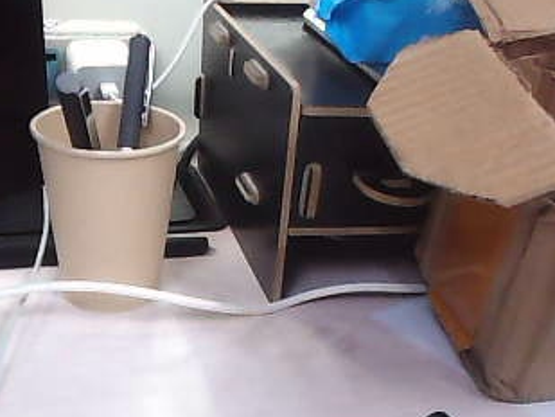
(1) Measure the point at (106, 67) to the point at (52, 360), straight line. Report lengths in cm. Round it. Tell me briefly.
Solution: The distance from the point at (106, 67) to the point at (52, 360) is 22 centimeters.
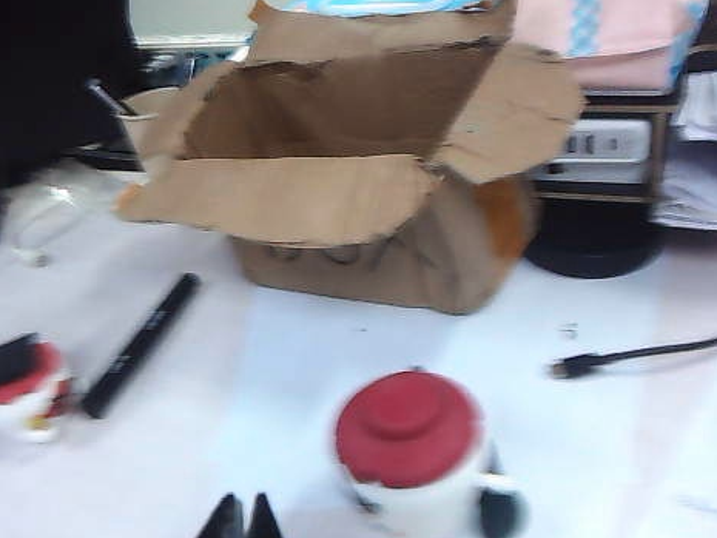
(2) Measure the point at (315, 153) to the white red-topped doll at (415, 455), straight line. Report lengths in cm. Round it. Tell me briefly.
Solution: The distance from the point at (315, 153) to the white red-topped doll at (415, 455) is 30 centimeters.
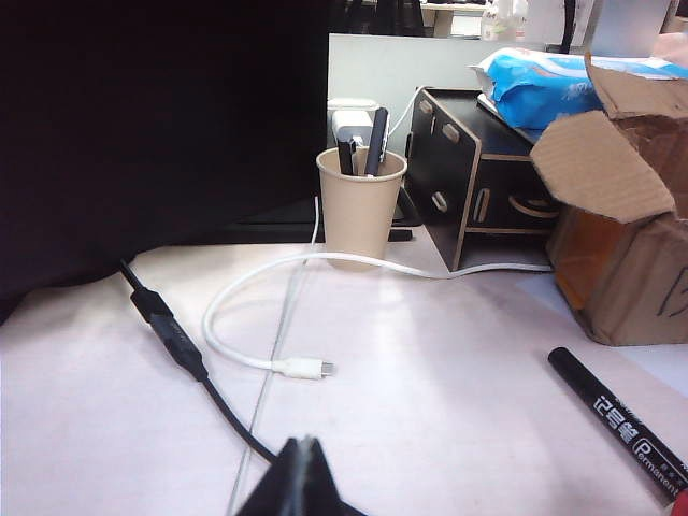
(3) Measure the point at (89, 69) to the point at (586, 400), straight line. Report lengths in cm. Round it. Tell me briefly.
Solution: The distance from the point at (89, 69) to the point at (586, 400) is 35 centimeters.
